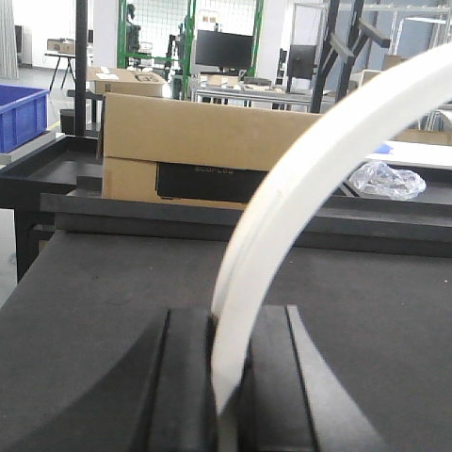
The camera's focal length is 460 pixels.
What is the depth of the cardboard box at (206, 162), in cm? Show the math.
True size ~ 21.1 cm
Edge pixels: (202, 205), (213, 104)
Size in the image = sqrt((213 - 202)**2 + (205 - 104)**2) = 102 px
Depth = focal length * true size / size in the image = 460 * 21.1 / 102 = 95.2 cm
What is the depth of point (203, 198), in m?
0.982
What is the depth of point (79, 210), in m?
0.940
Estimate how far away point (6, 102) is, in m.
1.723
